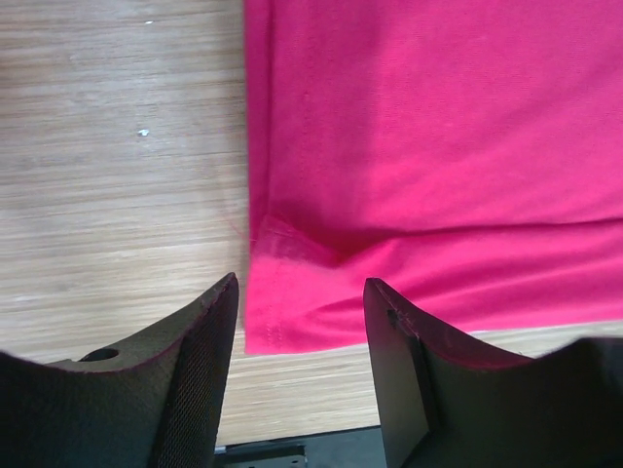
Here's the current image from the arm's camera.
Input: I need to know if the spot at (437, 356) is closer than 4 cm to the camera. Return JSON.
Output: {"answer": false}
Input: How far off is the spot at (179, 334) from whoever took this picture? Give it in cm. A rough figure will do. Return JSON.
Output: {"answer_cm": 9}
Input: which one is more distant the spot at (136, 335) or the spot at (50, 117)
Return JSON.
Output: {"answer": "spot at (50, 117)"}
